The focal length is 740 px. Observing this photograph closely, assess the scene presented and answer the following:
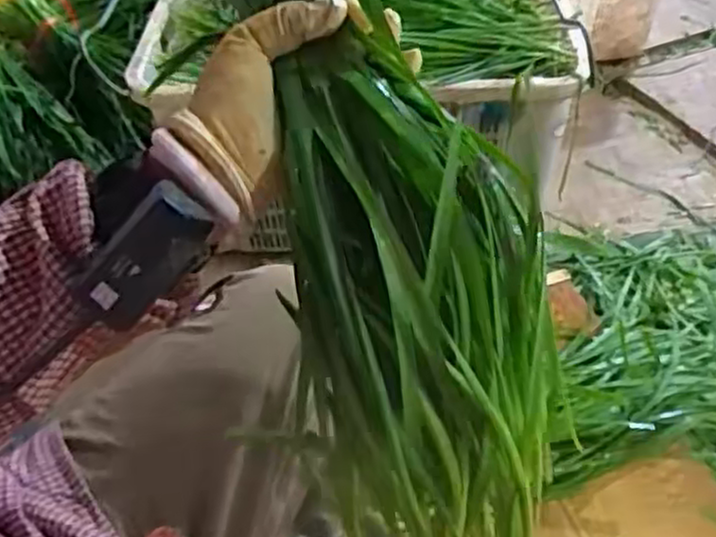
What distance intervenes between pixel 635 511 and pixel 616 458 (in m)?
0.06

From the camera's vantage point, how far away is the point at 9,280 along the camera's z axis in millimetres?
381

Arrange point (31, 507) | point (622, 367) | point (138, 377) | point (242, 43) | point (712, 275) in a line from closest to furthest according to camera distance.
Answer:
point (242, 43)
point (31, 507)
point (138, 377)
point (622, 367)
point (712, 275)

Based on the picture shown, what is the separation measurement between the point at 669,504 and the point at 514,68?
24.23 inches

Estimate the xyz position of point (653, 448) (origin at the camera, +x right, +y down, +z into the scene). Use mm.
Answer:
(293, 178, 719)

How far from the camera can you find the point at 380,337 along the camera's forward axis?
0.38m

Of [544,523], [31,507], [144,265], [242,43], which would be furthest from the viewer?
[544,523]

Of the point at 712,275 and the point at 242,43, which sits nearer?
the point at 242,43

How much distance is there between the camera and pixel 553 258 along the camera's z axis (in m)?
1.26

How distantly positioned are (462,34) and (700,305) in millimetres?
536

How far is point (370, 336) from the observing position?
38.6 centimetres

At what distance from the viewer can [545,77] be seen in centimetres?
100.9

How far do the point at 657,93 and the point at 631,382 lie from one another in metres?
1.11

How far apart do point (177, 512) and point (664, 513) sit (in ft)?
1.45

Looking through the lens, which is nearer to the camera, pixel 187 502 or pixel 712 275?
pixel 187 502

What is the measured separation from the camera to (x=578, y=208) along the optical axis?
1.36 meters

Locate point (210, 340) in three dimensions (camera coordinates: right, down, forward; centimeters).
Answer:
(-11.0, 5.4, 56.7)

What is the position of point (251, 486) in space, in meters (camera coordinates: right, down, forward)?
(-0.075, 0.155, 0.535)

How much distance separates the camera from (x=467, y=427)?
1.265 ft

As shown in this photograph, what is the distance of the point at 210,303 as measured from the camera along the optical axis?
59.5cm

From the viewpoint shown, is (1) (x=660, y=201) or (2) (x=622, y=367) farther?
(1) (x=660, y=201)

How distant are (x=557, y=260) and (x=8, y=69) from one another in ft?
3.52

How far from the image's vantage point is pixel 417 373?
1.253ft
